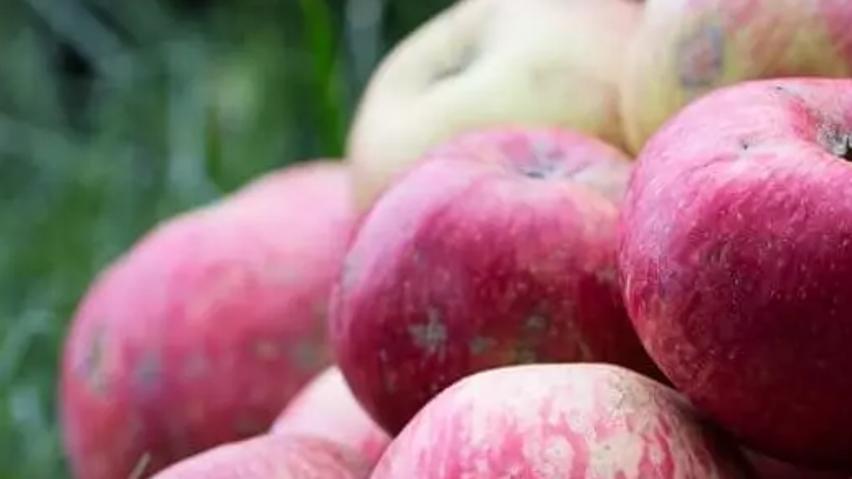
(1) Need the bruised apple near x=202, y=329's length.
Solution: about 8.4 centimetres
(2) From where this photo was taken, how far away is the bruised apple near x=202, y=329?
Solution: about 62.2 centimetres
